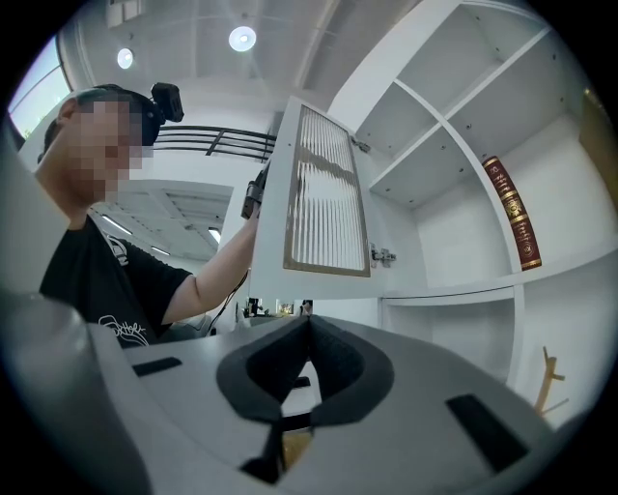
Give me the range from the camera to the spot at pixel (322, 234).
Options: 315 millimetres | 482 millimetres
315 millimetres
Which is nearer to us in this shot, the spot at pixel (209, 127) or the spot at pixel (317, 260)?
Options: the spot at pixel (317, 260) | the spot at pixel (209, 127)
the spot at pixel (317, 260)
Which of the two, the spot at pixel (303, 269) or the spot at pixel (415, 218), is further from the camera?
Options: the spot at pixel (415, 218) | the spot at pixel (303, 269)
the spot at pixel (415, 218)
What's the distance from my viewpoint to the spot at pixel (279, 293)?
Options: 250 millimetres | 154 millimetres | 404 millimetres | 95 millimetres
250 millimetres
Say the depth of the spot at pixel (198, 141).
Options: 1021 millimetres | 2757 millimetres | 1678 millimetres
1678 millimetres
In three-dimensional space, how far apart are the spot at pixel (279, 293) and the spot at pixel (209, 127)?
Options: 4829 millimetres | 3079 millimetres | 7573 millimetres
3079 millimetres
